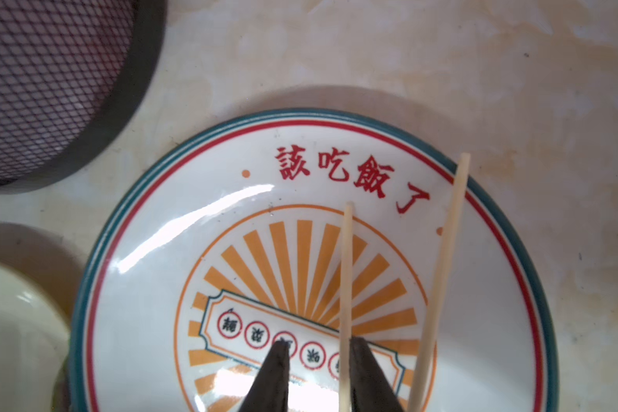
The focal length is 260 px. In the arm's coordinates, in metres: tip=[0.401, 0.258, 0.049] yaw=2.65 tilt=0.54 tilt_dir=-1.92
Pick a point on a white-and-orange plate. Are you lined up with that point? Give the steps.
White-and-orange plate: at (109, 242)
Spot straight below the gripper: (323, 331)
Offset right in the picture ≈ -0.094 m
Offset up in the picture ≈ 0.039 m
Picture right, in the arm's axes = (cos(yaw), sin(yaw)) = (cos(2.65), sin(2.65)) = (-0.882, 0.472)
Picture up, in the arm's axes = (-sin(yaw), cos(yaw)) = (-0.472, -0.882)
Move = offset right · picture right + offset up · picture up = -0.094 · (-0.882, 0.472) + 0.039 · (-0.472, -0.882) = (0.065, -0.079) m
Goal = tip + move = (0.401, 0.258) + (0.065, -0.079) = (0.466, 0.179) m
Length of the move = √(0.065² + (-0.079)²) = 0.102 m
Lined up (within 0.02 m)? 0.102 ≥ 0.02, so no
